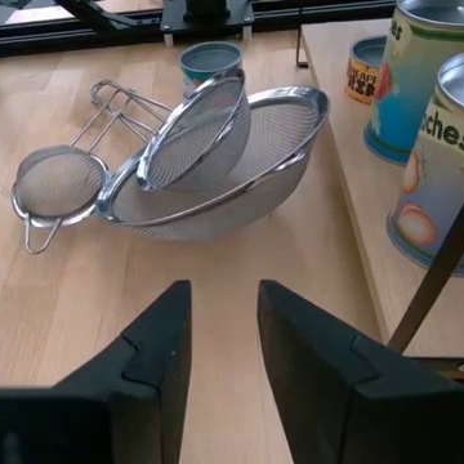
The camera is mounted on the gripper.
Need to align with the tomato can at pixel 441,27: what's my horizontal and vertical correction? Right: 0.124 meters and up: 0.082 meters
What two moves in the plane normal to the approach direction would put the TCP in line with the smaller strainer at pixel 195,148? Left: 0.011 meters and up: 0.005 meters
What's the camera's distance to the smaller strainer at pixel 195,148? Around 0.315 meters
Along the gripper's pointing direction, how far is the fingertip plane from the tomato can at pixel 441,27? Around 0.157 meters
